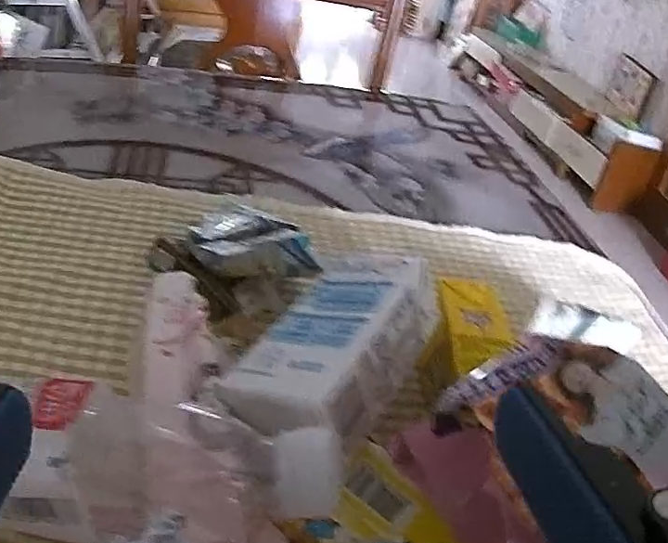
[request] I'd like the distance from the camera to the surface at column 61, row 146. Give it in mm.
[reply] 473 millimetres
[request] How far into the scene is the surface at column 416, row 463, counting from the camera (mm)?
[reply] 198 millimetres
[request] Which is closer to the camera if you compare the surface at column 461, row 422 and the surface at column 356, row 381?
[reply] the surface at column 461, row 422
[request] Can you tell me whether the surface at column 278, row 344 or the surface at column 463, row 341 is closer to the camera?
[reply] the surface at column 278, row 344
